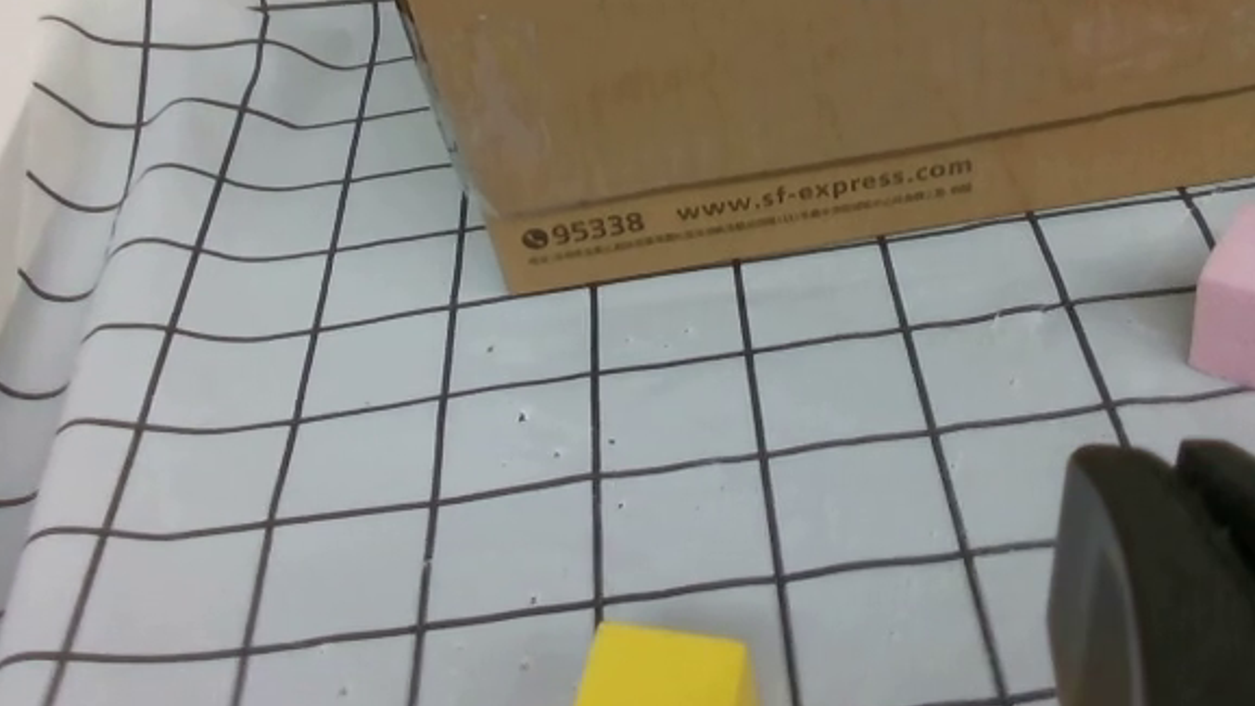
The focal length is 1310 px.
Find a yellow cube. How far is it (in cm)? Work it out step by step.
Position in the image: (639, 670)
Edges: (587, 666), (750, 666)
Size in the image = 750 - 587 = 163 px
Real size ≈ 3.7 cm
Depth = focal length × real size / size in the image = 1310 × 3.7 / 163 = 29.7 cm
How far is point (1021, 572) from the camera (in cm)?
33.5
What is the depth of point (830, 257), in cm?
43.4
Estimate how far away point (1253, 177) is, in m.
0.42
